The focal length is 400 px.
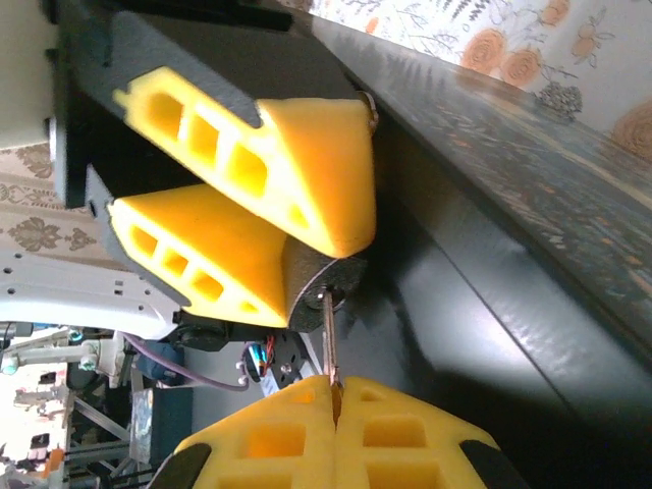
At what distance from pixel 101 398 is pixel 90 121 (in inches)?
164.85

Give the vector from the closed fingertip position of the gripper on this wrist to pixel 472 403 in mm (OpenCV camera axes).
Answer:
(32, 1, -2)

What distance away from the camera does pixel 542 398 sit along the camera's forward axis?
3.03 inches

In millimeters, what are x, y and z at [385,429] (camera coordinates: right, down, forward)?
(10, 33, 71)

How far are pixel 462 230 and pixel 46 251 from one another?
0.768 m

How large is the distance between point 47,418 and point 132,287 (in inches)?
150.44

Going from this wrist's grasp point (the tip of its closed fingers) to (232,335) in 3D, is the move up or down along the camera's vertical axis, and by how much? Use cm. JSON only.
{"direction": "down", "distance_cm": 8.1}

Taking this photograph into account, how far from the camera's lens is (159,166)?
0.130 meters

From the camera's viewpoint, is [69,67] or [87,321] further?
[87,321]

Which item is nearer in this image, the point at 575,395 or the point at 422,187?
the point at 575,395

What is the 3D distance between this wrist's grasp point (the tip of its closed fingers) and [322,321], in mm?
21

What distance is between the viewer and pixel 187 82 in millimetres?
83

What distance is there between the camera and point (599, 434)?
68 mm

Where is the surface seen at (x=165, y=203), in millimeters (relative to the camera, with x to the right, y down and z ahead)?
(-49, -12, 118)

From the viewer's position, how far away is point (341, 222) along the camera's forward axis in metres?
0.090

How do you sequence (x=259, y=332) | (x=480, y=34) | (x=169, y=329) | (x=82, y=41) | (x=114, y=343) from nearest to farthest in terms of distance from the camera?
(x=82, y=41) → (x=480, y=34) → (x=169, y=329) → (x=259, y=332) → (x=114, y=343)

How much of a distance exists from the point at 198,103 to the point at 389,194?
51mm

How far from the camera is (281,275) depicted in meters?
0.120

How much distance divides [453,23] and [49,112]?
336 millimetres

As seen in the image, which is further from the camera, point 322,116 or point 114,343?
point 114,343

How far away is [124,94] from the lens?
9.1cm

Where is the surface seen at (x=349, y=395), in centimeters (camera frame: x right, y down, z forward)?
(0.4, 3.0, 8.0)

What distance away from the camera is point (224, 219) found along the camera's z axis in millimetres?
124

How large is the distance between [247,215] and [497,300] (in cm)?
8.0

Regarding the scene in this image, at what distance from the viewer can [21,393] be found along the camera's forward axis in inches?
128.77

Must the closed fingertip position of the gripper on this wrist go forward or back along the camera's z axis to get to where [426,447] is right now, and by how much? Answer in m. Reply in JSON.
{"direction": "back", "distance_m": 0.030}

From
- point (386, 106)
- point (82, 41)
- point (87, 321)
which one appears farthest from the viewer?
point (87, 321)
